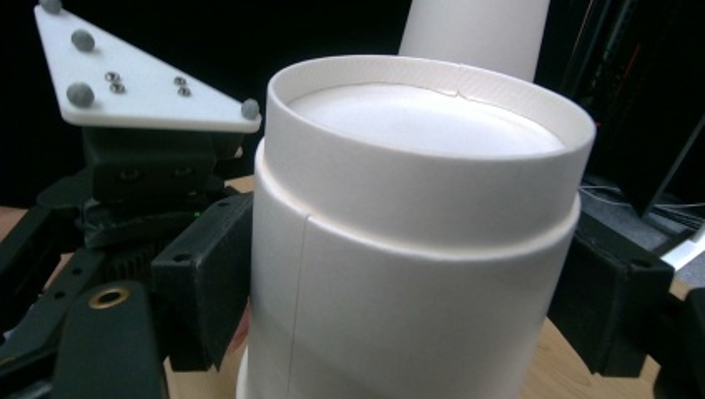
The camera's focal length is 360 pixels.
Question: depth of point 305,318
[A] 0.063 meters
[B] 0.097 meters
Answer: A

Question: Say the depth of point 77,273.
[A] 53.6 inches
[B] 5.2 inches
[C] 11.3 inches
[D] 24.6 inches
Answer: B

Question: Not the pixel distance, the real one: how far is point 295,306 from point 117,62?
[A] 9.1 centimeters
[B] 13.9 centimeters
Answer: B

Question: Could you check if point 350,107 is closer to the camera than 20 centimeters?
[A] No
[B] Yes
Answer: B

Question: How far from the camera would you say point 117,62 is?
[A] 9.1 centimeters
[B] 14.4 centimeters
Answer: B

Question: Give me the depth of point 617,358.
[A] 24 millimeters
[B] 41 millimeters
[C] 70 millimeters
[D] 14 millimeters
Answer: C

